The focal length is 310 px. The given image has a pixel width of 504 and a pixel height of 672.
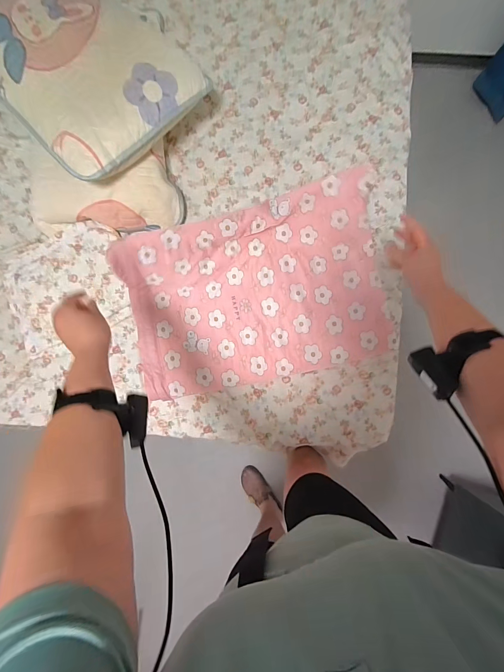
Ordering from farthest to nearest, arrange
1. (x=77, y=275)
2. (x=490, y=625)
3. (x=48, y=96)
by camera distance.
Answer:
(x=77, y=275), (x=48, y=96), (x=490, y=625)

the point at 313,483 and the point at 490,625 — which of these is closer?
the point at 490,625

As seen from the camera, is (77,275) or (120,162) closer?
(120,162)

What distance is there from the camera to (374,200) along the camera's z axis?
0.836 metres

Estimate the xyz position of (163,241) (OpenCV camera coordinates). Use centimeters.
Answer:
(-20.6, -22.0, 71.2)

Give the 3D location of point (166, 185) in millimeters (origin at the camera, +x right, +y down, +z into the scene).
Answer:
(-223, -391, 794)

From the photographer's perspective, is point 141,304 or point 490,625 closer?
point 490,625

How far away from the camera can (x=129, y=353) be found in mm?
853

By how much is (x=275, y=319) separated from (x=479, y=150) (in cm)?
138.5

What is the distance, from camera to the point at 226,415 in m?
0.835

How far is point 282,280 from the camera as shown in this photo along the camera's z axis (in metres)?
0.804

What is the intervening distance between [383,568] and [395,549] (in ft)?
0.090

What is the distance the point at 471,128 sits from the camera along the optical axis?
135.5 cm

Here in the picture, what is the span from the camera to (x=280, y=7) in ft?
2.922

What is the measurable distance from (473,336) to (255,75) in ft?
3.016

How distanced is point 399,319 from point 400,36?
0.790m

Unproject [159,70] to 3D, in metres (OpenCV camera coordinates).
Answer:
(-0.213, -0.610, 0.703)

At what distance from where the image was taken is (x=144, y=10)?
34.21 inches

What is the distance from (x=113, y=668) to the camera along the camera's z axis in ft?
0.642

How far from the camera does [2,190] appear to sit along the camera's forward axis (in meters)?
0.886

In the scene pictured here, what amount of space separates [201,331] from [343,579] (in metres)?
0.632

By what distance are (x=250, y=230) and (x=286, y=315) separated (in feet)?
0.773

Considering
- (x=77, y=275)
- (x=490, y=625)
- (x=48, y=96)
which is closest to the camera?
(x=490, y=625)
